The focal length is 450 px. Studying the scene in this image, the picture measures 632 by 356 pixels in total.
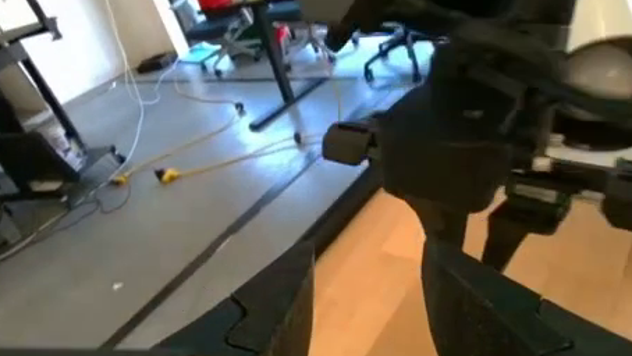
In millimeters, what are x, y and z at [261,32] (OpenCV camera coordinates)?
(-383, -1009, 3138)

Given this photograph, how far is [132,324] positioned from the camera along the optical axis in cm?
173.5

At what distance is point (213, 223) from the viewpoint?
220.6 centimetres

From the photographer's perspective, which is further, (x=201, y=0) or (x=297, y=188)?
(x=201, y=0)

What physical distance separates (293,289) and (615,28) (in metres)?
0.38

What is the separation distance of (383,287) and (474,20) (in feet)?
0.81

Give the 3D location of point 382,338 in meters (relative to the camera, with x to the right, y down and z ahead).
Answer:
(0.050, 0.122, 0.339)

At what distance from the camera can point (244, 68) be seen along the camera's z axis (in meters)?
4.29

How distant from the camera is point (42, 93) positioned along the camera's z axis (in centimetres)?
296.5

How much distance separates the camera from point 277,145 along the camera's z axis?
275.2cm

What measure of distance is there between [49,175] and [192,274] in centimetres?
148.1

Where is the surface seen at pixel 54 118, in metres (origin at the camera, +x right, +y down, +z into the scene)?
(-1.951, -0.441, 3.354)

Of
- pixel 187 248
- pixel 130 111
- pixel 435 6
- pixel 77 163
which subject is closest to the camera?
pixel 435 6

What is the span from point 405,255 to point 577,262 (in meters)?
0.14

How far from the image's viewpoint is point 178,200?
249.2 centimetres

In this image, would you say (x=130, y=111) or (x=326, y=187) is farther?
(x=130, y=111)

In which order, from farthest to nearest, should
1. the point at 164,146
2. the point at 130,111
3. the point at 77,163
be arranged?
the point at 130,111 > the point at 164,146 > the point at 77,163

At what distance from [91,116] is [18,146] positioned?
5.656 ft

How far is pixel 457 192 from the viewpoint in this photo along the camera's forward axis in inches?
7.13

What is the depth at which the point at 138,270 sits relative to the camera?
6.678 ft

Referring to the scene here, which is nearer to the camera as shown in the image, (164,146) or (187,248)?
(187,248)

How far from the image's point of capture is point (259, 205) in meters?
2.23

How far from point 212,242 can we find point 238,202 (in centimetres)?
30.9
